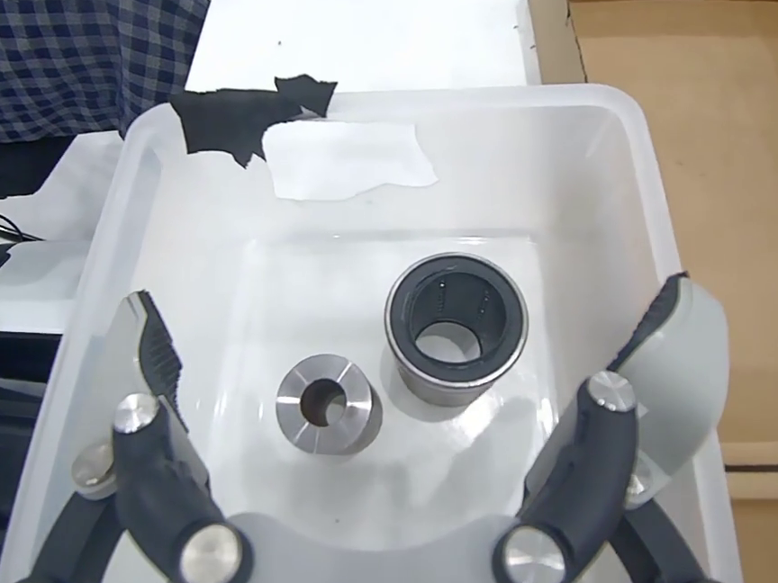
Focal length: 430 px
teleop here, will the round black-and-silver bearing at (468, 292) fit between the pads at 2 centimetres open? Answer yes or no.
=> No.
